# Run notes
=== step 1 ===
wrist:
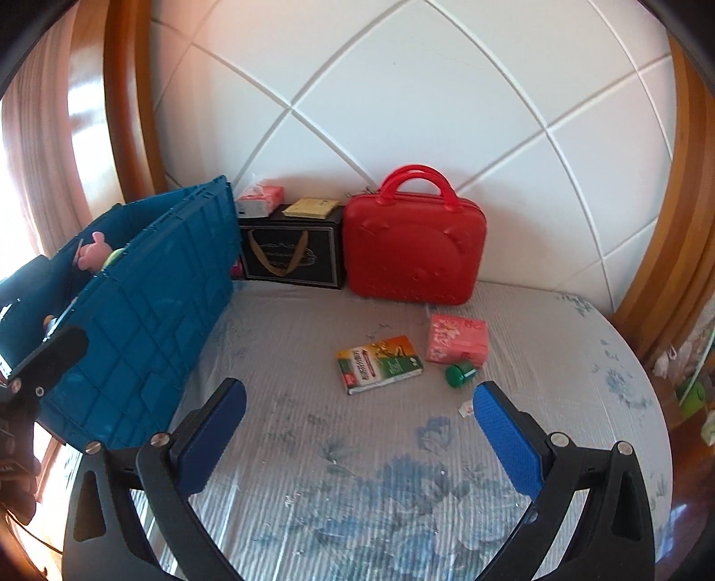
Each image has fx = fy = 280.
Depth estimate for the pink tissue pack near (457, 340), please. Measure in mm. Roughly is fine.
479 millimetres
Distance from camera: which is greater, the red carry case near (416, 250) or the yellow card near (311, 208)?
the yellow card
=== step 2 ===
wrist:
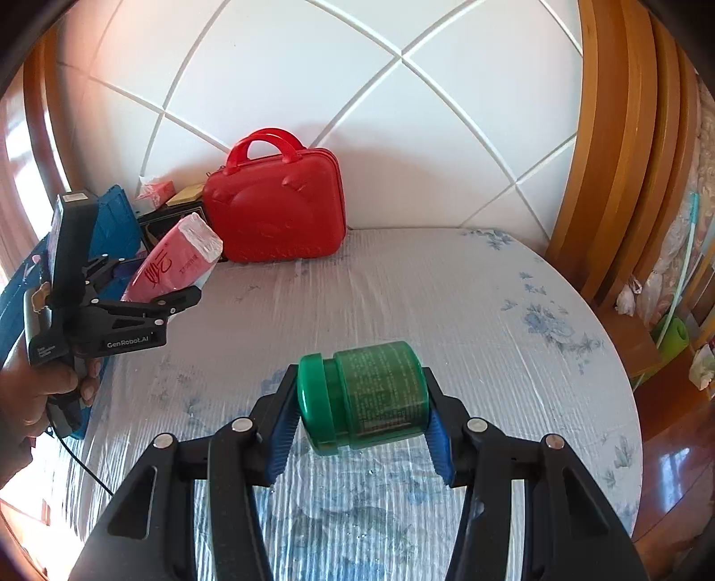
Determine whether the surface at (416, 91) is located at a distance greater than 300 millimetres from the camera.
yes
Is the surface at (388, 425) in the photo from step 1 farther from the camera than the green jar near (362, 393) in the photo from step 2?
yes
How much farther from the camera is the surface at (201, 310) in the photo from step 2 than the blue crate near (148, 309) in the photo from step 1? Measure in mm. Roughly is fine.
236 millimetres
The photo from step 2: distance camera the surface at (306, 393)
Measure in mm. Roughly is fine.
93 millimetres
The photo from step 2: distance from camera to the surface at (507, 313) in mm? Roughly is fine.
464 millimetres
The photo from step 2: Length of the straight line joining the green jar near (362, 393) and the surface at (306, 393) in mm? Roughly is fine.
20 millimetres
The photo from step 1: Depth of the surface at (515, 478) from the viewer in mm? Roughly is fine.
66 millimetres
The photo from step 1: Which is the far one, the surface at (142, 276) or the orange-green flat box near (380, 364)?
the orange-green flat box near (380, 364)
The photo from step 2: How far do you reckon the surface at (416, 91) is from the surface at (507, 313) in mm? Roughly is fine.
502 millimetres
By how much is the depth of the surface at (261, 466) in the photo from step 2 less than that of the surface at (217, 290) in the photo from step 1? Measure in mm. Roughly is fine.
443 millimetres
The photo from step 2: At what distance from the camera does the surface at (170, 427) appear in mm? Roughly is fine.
346 millimetres
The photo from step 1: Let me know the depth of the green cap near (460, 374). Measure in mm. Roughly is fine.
442 millimetres
